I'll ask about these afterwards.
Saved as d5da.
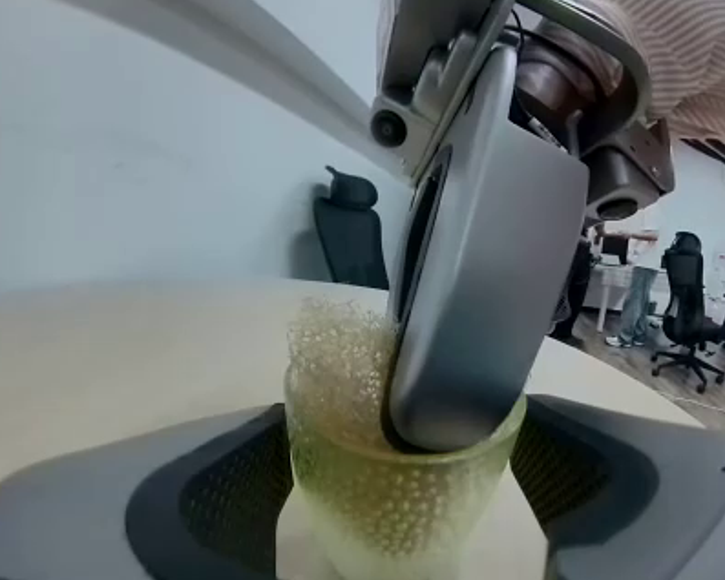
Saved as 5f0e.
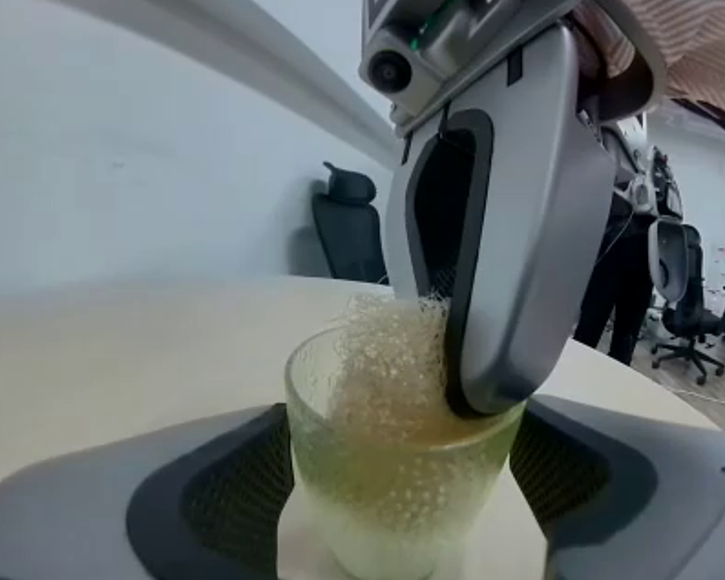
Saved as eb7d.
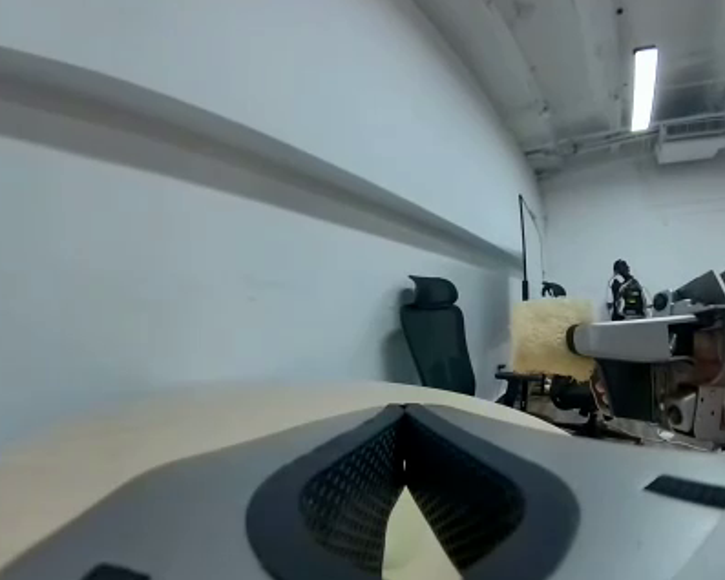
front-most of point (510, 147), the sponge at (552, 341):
sponge at (552, 341)
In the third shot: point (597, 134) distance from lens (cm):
226.8
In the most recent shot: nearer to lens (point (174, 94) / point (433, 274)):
point (174, 94)
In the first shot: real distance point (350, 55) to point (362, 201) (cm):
61.0
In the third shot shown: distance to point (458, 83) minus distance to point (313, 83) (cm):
84.7
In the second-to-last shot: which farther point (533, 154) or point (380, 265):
point (380, 265)
